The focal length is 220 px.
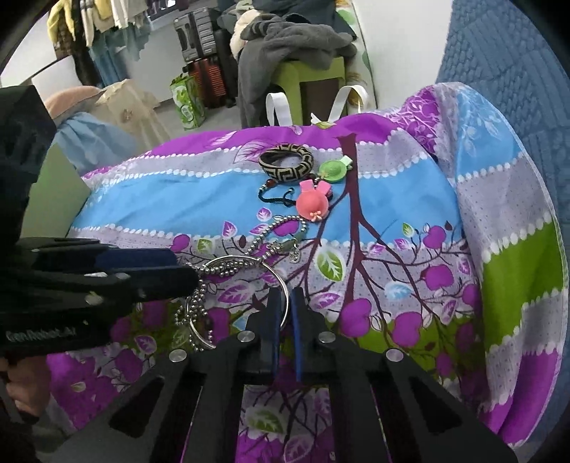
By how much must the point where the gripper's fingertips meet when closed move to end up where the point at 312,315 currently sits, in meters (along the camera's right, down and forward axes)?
(0.012, 0.000, -0.033)

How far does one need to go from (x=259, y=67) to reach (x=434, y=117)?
0.476 meters

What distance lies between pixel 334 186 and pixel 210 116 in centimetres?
151.8

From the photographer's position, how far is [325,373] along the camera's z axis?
6.5cm

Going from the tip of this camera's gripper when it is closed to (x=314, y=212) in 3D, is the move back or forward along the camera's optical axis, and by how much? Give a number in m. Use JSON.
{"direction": "forward", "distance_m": 0.032}

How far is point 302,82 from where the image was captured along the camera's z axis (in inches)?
19.00

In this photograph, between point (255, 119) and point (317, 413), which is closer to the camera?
point (317, 413)

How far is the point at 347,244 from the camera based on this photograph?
150 mm

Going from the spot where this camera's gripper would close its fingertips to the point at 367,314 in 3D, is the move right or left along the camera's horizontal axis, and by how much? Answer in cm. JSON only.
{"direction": "right", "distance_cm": 5.0}

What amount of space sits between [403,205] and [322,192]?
0.071 m

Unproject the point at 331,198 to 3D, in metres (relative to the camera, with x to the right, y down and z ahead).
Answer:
(0.039, -0.031, 0.174)

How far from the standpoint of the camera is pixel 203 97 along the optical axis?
1263 millimetres

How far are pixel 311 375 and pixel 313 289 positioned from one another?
70mm

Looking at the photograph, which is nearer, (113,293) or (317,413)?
(113,293)

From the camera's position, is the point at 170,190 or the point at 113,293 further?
the point at 170,190

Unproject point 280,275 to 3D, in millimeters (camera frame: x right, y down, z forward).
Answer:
(-2, 25, 140)

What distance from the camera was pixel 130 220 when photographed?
0.174 m

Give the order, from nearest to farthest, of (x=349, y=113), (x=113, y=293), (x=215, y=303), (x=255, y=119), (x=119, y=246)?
1. (x=113, y=293)
2. (x=215, y=303)
3. (x=119, y=246)
4. (x=349, y=113)
5. (x=255, y=119)

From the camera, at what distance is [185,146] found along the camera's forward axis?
0.778 feet

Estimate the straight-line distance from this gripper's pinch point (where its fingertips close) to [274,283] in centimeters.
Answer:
1.3

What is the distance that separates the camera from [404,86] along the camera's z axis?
363 mm

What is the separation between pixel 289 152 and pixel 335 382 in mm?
195

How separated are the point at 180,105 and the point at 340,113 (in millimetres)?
1155

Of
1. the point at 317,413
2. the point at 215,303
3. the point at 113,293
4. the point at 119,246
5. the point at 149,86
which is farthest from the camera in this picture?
the point at 149,86

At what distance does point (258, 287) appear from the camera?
137 mm

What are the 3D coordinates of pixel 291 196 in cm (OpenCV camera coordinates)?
(0.6, -3.4, 18.0)

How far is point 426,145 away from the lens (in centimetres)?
17.9
